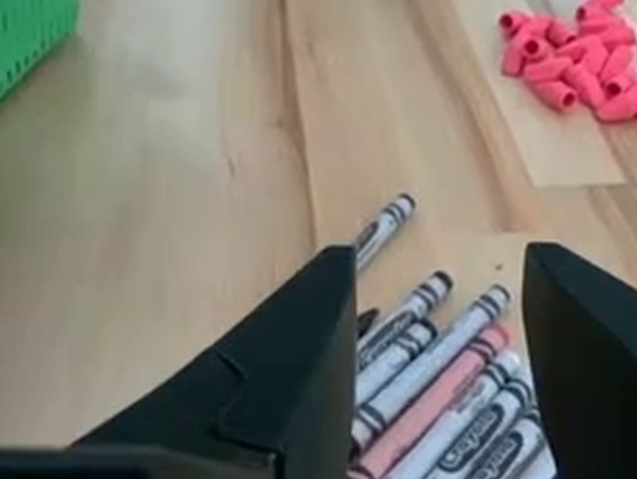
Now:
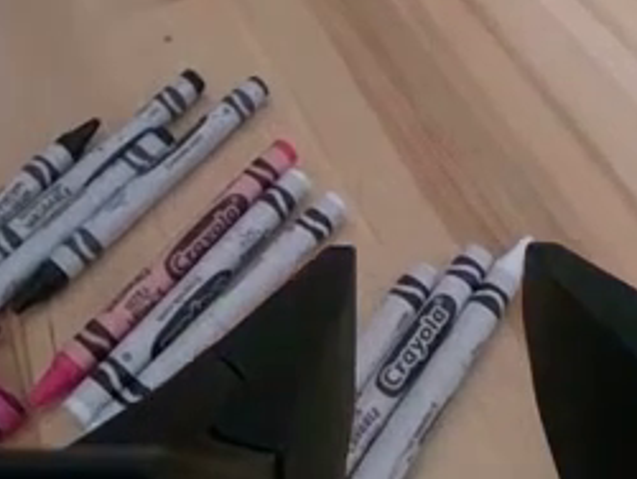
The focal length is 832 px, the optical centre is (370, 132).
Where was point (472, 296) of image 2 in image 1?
out of view
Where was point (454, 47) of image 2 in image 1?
out of view
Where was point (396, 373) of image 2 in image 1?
out of view
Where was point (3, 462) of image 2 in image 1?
on the gripper
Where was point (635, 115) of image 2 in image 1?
out of view
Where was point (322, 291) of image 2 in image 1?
on the gripper
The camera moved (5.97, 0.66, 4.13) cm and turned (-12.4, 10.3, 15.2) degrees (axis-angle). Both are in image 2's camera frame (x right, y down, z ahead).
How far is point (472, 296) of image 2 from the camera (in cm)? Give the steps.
In image 1: out of view, so can't triangulate
Depth by eye ~ 20.1 cm
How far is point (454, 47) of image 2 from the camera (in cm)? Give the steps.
In image 1: out of view, so can't triangulate
Depth by eye ~ 26.6 cm
